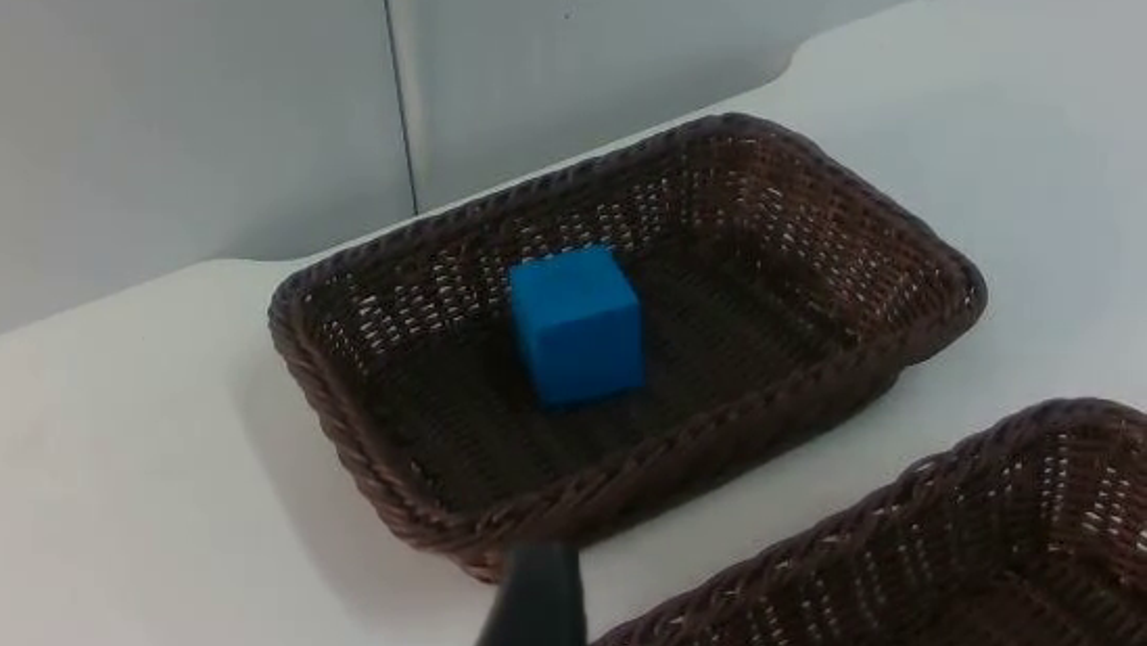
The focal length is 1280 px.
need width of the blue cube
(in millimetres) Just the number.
58
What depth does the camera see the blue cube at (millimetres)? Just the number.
571
